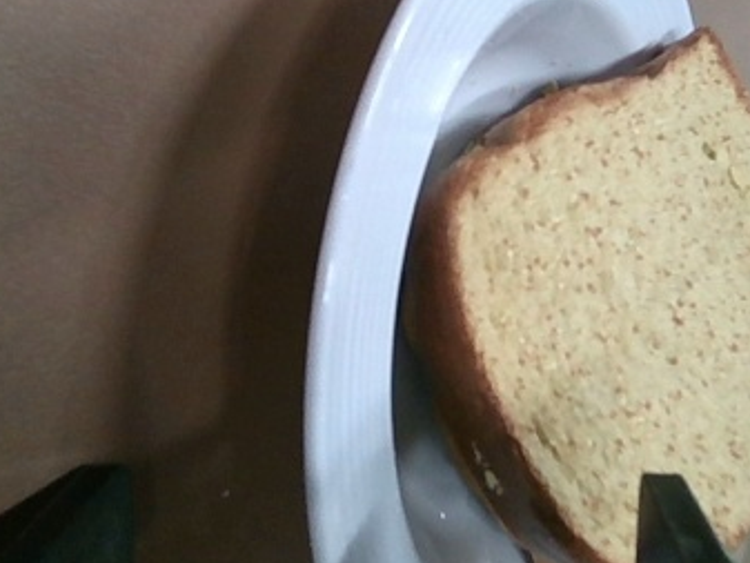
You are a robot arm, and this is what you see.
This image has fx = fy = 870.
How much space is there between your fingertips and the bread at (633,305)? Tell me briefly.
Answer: approx 7.4 cm
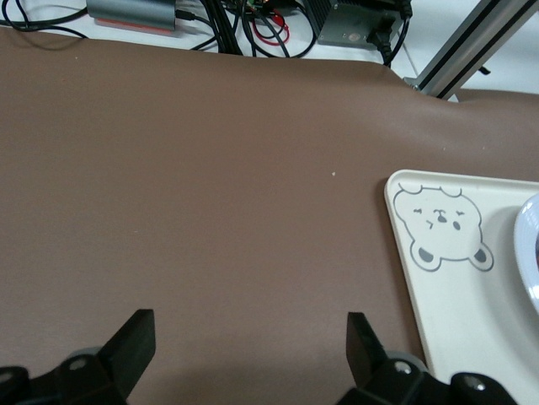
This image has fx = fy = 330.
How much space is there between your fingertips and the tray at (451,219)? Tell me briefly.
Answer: approx 29.2 cm
